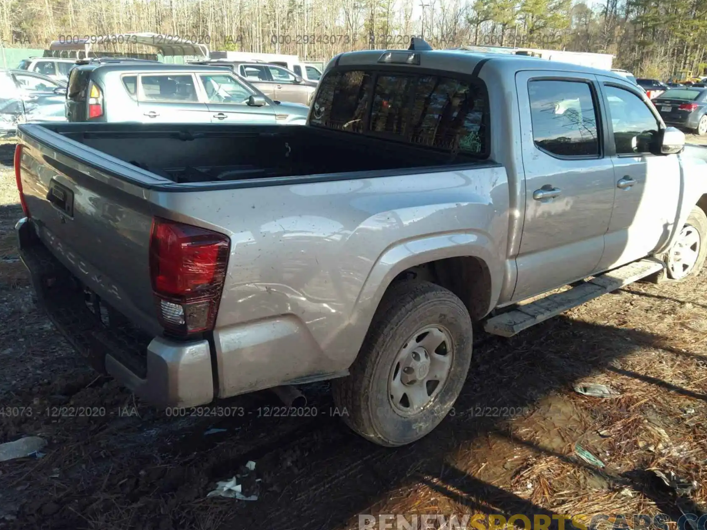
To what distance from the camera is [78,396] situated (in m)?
3.48

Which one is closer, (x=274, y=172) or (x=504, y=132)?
(x=504, y=132)

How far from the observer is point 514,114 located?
3.28 metres

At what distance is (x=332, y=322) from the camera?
2.53 metres

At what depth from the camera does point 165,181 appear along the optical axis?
2.24 m

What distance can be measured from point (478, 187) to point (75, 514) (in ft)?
8.16

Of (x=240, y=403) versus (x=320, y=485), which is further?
(x=240, y=403)

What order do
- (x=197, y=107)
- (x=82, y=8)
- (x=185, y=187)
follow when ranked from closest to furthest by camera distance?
(x=185, y=187) < (x=197, y=107) < (x=82, y=8)

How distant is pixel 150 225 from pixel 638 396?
3.13 m

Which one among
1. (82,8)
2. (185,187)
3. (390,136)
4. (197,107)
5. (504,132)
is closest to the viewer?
(185,187)

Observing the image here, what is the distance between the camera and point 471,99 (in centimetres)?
340

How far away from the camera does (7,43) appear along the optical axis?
38.8 meters

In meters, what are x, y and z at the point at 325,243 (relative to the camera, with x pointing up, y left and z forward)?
(0.09, 0.12, 2.41)

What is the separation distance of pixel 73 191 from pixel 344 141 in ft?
6.32

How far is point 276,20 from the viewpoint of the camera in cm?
4211

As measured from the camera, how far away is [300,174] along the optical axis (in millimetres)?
4490

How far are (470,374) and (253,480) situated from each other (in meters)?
1.69

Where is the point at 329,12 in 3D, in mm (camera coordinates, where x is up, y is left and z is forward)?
(18371, 1723, 41720)

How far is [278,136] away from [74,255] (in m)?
2.03

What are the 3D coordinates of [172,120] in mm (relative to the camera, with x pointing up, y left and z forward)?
(2368, 2954, 9467)

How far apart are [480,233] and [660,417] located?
162 cm

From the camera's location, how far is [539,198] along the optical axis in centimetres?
338

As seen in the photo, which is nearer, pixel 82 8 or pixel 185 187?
pixel 185 187
